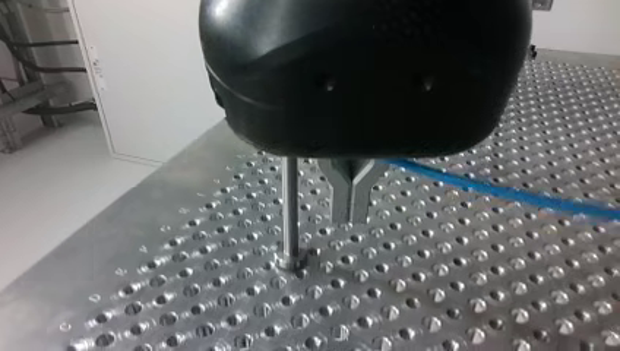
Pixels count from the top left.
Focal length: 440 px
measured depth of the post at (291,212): 0.231 metres.
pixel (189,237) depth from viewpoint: 0.268 metres.
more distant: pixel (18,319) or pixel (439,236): Pixel (439,236).
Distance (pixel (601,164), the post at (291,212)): 0.267 metres.
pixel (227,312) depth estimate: 0.220 metres.
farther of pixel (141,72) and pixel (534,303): Pixel (141,72).
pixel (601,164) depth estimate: 0.350 metres.
